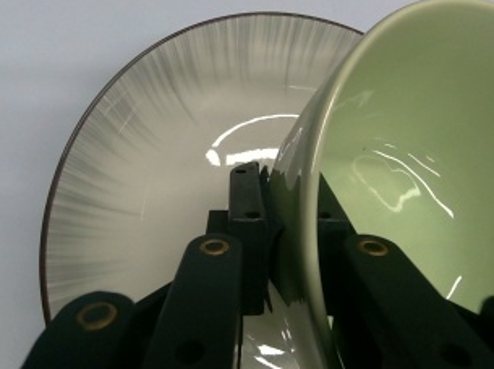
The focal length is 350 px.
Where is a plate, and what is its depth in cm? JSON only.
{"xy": [193, 112], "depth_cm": 14.9}
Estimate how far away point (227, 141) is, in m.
0.15
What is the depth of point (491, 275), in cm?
15.5
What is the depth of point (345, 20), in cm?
19.0
